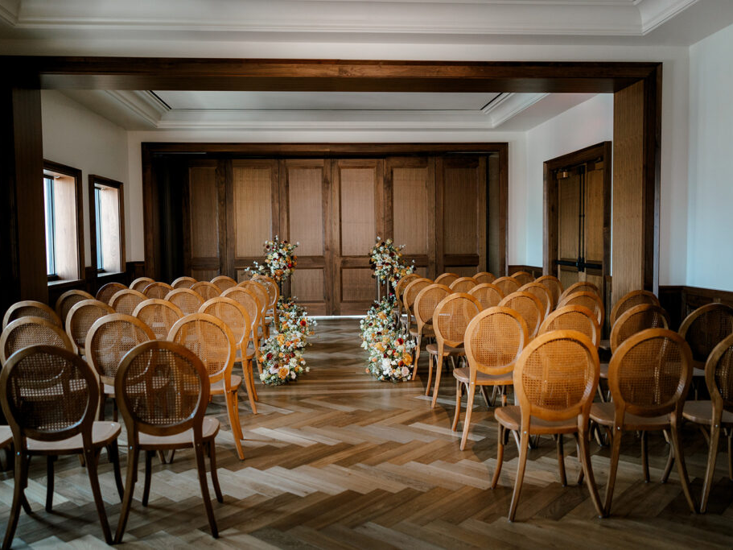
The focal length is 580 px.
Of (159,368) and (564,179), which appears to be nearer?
(159,368)

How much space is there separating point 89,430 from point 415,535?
1.57 meters

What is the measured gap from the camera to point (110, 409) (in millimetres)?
4964

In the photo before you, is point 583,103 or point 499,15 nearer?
point 499,15

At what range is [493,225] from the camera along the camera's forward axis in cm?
1082

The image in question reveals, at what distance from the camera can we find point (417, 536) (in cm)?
268

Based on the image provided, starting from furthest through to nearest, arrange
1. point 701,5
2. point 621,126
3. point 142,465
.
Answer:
point 621,126
point 701,5
point 142,465

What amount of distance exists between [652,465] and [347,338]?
5.20 meters

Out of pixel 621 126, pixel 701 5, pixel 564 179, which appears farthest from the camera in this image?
pixel 564 179

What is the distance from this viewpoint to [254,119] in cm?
950

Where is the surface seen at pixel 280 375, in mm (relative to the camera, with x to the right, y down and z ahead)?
(-803, 938, 5392)

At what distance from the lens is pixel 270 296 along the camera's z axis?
7487 millimetres

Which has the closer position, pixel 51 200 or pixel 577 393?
pixel 577 393

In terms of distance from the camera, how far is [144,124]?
904cm

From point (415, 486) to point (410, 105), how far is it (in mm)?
7029

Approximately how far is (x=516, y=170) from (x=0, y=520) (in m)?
9.01

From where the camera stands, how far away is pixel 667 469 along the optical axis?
3208 millimetres

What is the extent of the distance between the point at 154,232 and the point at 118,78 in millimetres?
4598

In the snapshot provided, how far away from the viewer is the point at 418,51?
5.52m

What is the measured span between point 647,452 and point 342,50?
4.20m

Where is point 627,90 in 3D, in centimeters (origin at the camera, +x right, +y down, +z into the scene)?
(264, -187, 589)

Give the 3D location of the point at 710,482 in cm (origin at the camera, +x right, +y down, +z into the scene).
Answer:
(171, 103, 289)

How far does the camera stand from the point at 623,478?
3302 millimetres
